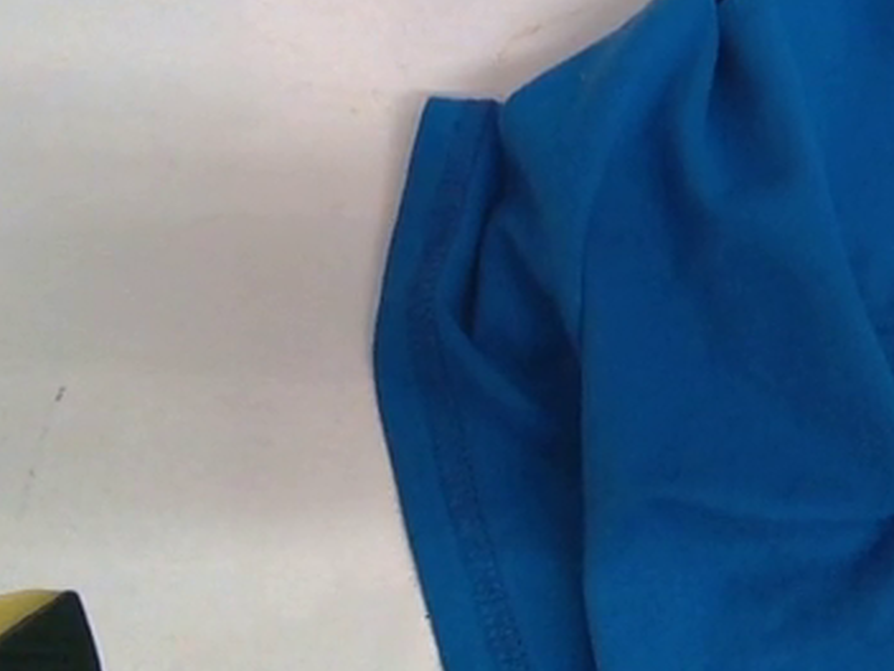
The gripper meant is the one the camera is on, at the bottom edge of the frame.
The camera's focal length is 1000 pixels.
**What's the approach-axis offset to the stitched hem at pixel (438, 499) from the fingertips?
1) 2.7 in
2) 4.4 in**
2) 4.4 in

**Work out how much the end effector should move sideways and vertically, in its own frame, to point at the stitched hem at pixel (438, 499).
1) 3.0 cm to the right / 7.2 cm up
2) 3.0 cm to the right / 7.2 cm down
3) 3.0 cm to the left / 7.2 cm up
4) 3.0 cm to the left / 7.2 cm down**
4) 3.0 cm to the left / 7.2 cm down

